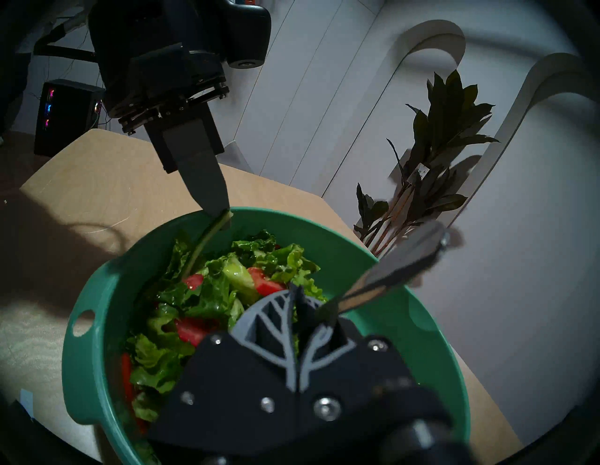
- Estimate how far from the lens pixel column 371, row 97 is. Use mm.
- 2028 mm.
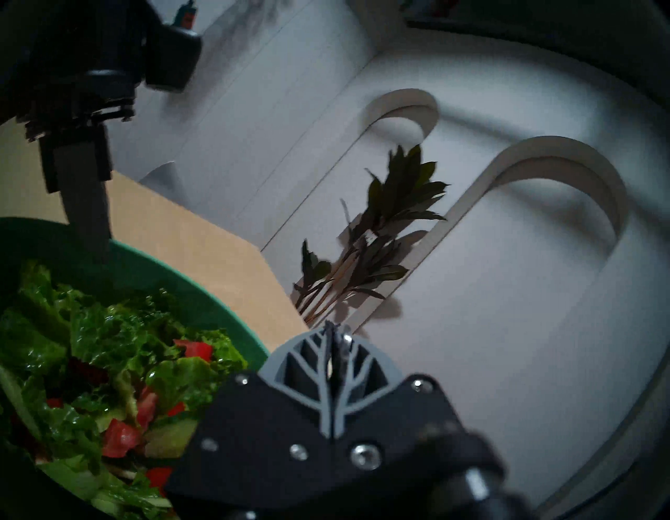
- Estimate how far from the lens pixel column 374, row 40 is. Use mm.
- 2210 mm.
